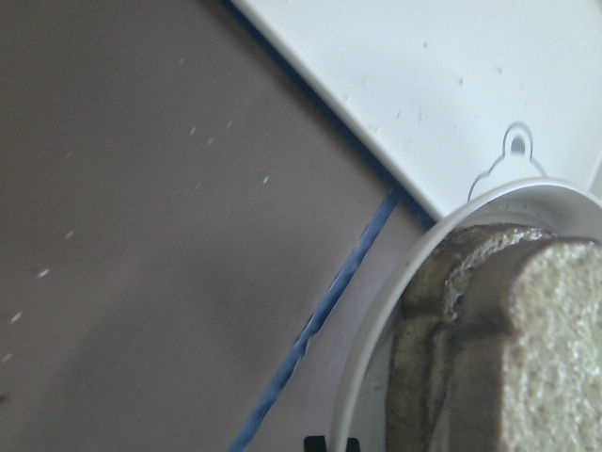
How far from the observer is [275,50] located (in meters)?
0.228

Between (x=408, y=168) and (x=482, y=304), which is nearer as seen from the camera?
(x=482, y=304)

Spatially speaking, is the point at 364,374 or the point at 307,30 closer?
the point at 364,374

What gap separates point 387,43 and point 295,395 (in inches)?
8.35

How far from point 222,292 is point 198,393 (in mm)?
51

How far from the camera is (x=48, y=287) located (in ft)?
0.604

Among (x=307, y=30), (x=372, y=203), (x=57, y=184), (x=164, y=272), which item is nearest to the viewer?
(x=57, y=184)

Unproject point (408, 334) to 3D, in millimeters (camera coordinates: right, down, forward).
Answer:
(39, 39, 160)

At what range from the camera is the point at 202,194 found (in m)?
0.214

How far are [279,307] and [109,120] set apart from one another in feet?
0.411

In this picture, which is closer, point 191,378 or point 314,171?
point 191,378

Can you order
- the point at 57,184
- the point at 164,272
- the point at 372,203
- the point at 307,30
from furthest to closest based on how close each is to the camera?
the point at 372,203, the point at 307,30, the point at 164,272, the point at 57,184

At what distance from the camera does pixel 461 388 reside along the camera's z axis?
14.0cm

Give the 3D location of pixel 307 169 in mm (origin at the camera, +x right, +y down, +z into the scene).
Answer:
(3, -33, 242)

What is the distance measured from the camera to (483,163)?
0.308m

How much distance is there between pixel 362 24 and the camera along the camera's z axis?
0.828ft

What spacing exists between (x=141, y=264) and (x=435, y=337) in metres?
0.132

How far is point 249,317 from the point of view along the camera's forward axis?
0.231 m

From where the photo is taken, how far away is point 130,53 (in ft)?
0.635

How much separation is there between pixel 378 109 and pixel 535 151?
15.4cm

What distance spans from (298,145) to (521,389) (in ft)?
0.517

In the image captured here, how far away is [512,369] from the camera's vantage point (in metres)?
0.131

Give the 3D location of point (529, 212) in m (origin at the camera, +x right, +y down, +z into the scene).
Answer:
(0.099, -0.007, 0.191)
